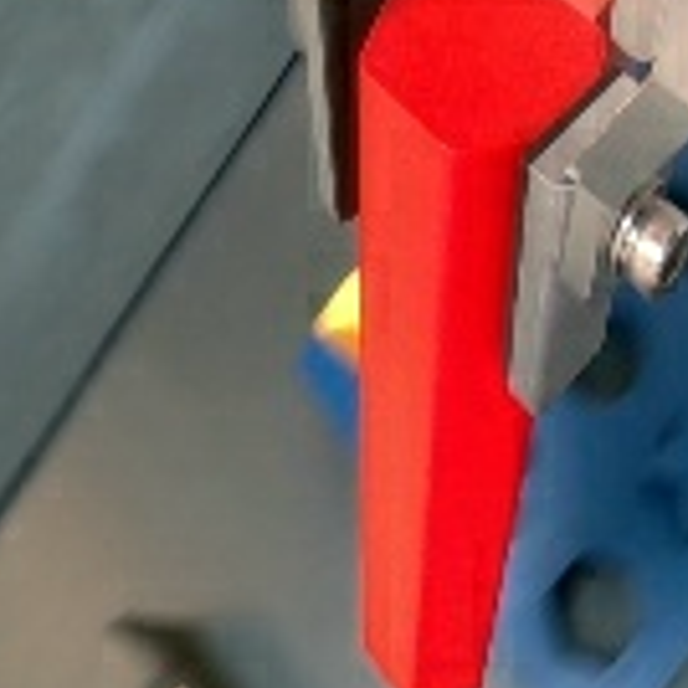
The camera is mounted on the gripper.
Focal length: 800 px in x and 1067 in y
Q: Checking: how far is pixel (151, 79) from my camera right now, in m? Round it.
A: 0.54 meters
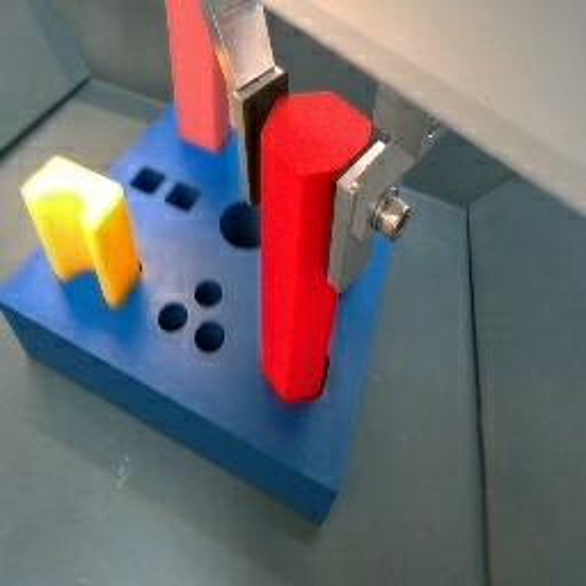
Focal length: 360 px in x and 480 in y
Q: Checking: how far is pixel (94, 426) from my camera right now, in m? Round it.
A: 0.24 meters
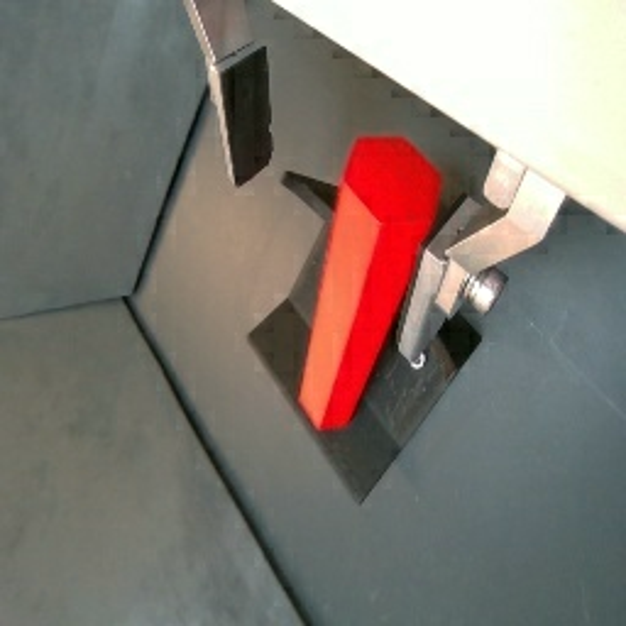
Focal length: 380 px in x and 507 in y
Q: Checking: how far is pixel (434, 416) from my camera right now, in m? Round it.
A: 0.25 meters
